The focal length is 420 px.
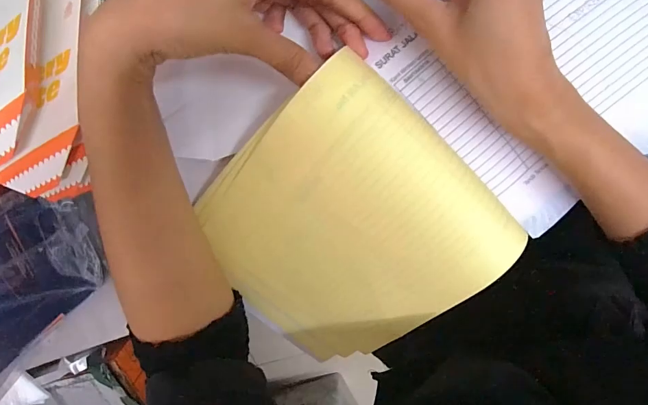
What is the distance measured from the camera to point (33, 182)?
23.3cm

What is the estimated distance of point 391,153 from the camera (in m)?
0.22

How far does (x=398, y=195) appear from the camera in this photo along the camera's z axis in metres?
0.23

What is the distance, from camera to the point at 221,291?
28.0cm

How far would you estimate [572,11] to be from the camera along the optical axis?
8.10 inches

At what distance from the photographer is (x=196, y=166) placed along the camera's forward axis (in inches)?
11.36

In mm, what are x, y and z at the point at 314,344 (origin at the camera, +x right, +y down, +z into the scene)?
(-9, 111, 318)

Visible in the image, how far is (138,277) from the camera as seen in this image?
0.734 feet

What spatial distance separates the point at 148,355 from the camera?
265 millimetres

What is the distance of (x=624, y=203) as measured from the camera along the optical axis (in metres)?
0.19

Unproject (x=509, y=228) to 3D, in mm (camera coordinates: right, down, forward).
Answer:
(108, 13, 230)

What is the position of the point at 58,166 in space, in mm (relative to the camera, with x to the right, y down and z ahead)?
(-168, -29, 227)
